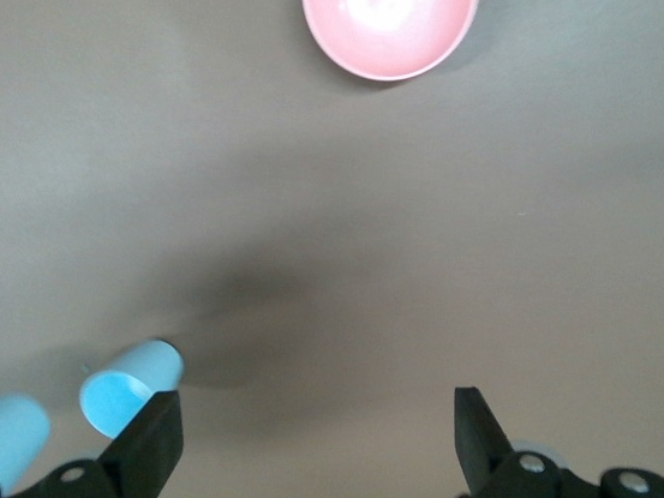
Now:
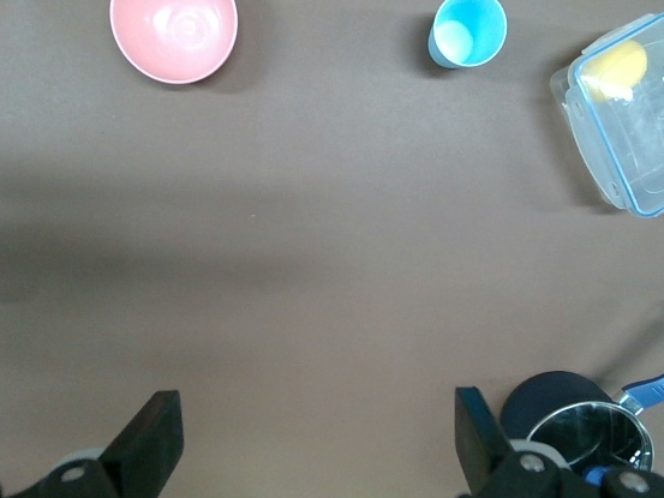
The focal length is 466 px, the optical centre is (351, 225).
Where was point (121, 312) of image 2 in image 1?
[385, 368]
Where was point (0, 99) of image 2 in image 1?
[188, 166]
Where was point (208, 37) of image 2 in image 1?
[419, 2]
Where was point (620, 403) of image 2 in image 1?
out of view
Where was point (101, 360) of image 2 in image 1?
[374, 425]
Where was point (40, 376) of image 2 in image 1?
[312, 455]
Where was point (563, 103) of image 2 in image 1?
out of view
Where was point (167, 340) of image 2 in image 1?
[444, 385]
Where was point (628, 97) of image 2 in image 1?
out of view
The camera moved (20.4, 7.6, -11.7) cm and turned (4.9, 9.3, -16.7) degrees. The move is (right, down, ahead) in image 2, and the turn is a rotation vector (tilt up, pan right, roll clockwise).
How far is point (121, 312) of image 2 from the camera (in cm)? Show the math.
In image 1: (385, 368)
Lens distortion: small
Corrected for the turn = (385, 368) rotated by (-4.9, -9.3, 16.7) degrees = (260, 407)
Disparity in x = 260 - 121 = 139 px
Pixels from centre = 260 - 351 = -91 px
Depth = (focal length * move right - pixels from centre * move ahead) / disparity = (466 * 20.4 - (-91) * (-11.7)) / 139 = (9506.4 - 1064.7) / 139 = 8441.7 / 139 = 60.7 cm
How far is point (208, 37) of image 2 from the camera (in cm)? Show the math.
In image 1: (419, 2)
Lens distortion: small
Corrected for the turn = (419, 2) rotated by (-4.9, -9.3, 16.7) degrees = (395, 69)
Disparity in x = 395 - 208 = 187 px
Pixels from centre = 395 - 351 = 44 px
Depth = (focal length * move right - pixels from centre * move ahead) / disparity = (466 * 20.4 - 44 * (-11.7)) / 187 = (9506.4 - (-514.8)) / 187 = 10021.2 / 187 = 53.6 cm
